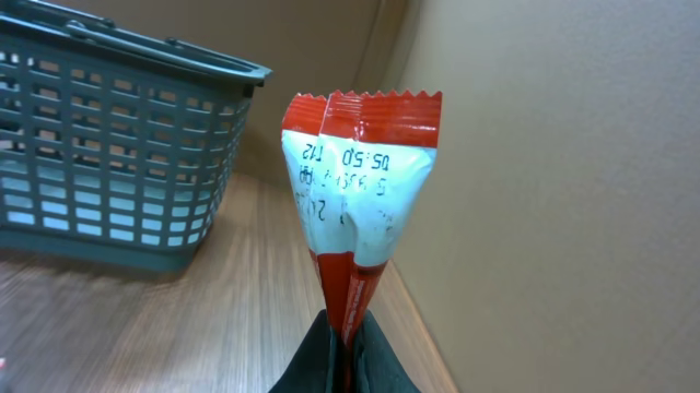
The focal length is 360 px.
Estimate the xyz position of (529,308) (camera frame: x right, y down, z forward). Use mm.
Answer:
(179, 111, 345)

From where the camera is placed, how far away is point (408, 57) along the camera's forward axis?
0.84 meters

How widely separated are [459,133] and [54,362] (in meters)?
0.55

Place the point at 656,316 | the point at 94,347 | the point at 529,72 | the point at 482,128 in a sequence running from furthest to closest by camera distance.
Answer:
the point at 482,128
the point at 529,72
the point at 94,347
the point at 656,316

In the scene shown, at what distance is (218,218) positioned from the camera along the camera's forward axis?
0.64 meters

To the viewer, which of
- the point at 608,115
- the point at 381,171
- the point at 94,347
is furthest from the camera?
the point at 94,347

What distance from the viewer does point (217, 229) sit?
604 millimetres

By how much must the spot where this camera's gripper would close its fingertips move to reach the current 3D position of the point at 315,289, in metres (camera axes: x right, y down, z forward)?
(-0.047, 0.107, 0.438)

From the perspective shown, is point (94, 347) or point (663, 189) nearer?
point (663, 189)

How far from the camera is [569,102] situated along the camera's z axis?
1.151 feet

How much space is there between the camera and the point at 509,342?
36.2 cm

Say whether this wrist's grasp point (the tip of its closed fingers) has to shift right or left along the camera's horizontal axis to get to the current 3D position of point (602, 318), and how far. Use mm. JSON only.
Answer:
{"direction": "right", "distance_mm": 201}

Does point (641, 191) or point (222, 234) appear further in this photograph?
point (222, 234)

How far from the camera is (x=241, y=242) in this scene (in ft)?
1.94

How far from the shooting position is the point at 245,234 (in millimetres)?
621

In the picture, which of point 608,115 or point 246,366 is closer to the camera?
point 608,115

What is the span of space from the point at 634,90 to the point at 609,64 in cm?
4.1

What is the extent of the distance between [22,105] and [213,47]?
1.674 feet

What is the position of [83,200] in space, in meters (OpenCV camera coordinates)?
(-0.309, 0.006, 0.413)

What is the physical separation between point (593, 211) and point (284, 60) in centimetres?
71.9

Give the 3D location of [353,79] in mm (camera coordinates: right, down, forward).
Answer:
(17, -286, 871)

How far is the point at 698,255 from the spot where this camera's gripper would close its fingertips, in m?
0.26

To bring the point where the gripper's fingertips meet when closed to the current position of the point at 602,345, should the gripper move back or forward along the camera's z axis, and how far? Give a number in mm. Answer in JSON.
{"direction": "forward", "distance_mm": 177}

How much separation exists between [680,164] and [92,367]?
1.659 ft

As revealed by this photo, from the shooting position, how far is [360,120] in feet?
0.24

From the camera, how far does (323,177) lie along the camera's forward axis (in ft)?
0.23

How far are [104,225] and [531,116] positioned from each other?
1.686ft
